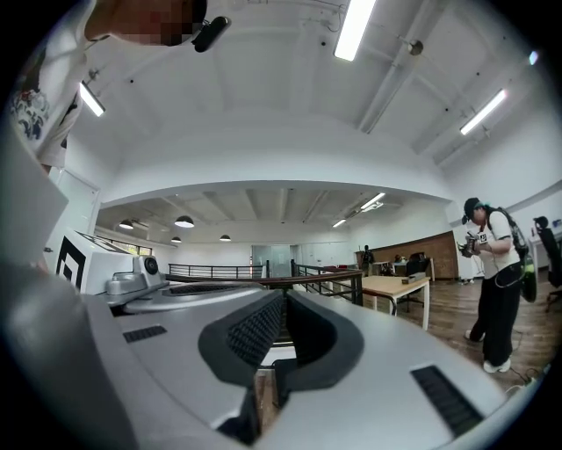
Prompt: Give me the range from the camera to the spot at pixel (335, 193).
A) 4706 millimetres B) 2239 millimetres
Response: A

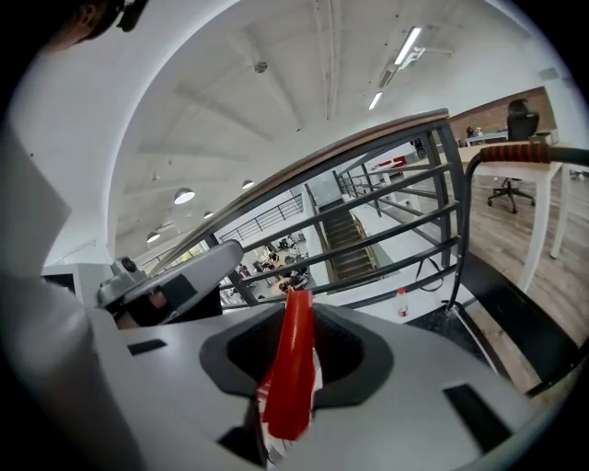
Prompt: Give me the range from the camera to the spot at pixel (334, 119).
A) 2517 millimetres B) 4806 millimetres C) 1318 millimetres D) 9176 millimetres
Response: B

